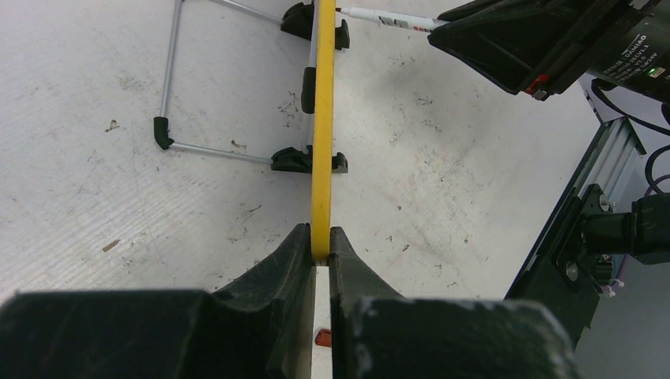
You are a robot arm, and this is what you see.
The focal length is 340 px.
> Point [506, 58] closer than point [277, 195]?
yes
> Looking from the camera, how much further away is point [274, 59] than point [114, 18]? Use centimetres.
~6 cm
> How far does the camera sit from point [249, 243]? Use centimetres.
~30 cm
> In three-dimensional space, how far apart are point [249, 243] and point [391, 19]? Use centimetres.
~22 cm
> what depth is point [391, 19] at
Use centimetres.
~27 cm
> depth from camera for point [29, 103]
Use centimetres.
~24 cm
